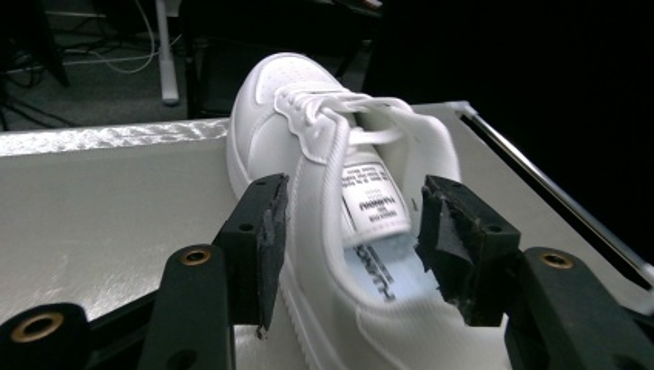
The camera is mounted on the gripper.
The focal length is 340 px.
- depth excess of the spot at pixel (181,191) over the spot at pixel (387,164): 4.0 centimeters
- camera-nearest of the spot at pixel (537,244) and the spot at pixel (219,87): the spot at pixel (537,244)
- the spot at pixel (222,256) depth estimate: 6.9 centimeters
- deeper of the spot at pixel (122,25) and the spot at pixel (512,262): the spot at pixel (122,25)
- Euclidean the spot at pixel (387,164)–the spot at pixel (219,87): 92.0 centimeters
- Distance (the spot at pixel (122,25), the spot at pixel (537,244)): 211.7 centimeters
